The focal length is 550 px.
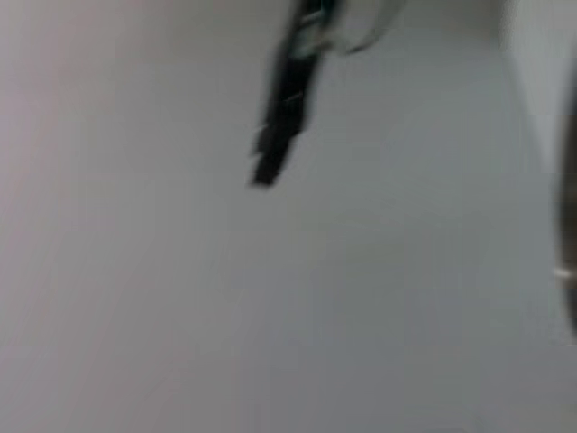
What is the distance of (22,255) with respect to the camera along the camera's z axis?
1.490 ft

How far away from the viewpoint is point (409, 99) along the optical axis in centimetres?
44.3

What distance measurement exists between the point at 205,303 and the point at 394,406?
0.543ft

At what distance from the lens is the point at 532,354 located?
1.380 ft

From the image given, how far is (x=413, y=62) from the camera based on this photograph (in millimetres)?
453

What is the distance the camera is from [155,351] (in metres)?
0.43

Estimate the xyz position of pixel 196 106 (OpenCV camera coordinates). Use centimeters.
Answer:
(-7.2, -9.4, 46.0)

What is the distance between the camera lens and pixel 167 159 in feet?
1.48

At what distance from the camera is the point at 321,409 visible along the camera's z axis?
40.9 cm

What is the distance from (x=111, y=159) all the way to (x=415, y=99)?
0.25 m

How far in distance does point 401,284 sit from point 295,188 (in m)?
0.11

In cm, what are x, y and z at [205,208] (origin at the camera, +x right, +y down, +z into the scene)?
(-6.3, -0.8, 44.8)

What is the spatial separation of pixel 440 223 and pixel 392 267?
5.1cm

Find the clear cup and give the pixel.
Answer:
[361,27]

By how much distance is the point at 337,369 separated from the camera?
0.42 metres
